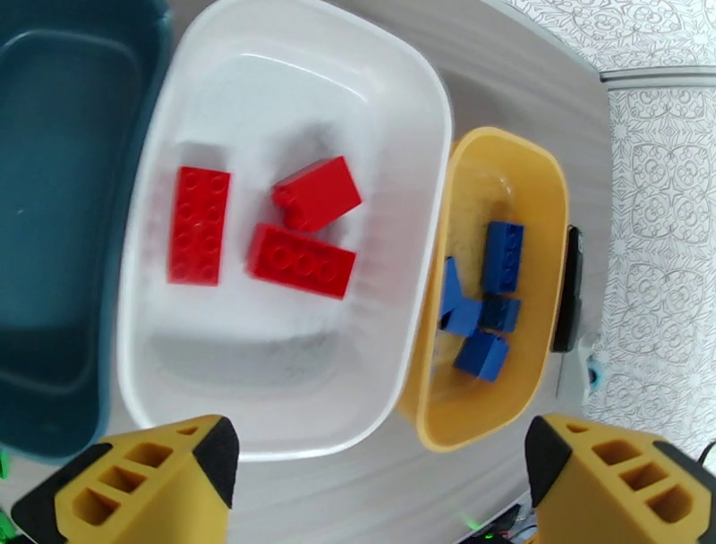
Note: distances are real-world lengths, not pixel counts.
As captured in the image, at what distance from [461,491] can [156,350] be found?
1.312 feet

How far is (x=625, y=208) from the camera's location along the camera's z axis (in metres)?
0.54

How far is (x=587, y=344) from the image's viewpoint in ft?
1.50

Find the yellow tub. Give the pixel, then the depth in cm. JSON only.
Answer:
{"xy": [537, 161], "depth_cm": 27.6}

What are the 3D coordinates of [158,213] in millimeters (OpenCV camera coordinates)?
(-117, -30, 185)

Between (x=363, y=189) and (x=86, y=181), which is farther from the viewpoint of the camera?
(x=363, y=189)

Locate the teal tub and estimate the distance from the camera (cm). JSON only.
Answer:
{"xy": [54, 224], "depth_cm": 14.9}

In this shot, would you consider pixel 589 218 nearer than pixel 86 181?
No

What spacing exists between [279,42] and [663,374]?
731mm

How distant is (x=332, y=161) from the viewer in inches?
8.19

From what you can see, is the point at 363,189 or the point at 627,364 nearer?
the point at 363,189

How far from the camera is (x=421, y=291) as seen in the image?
8.38 inches

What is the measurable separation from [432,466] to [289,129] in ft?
1.15

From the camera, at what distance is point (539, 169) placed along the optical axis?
28.8cm

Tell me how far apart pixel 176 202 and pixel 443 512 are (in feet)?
1.48

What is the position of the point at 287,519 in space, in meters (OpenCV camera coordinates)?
(-0.071, 0.221, 0.265)

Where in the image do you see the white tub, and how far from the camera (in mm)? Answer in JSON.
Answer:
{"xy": [430, 116], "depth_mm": 211}

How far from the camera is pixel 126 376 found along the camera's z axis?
13.3 centimetres

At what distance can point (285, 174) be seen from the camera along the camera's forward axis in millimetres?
225

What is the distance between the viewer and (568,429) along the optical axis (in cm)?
7.7
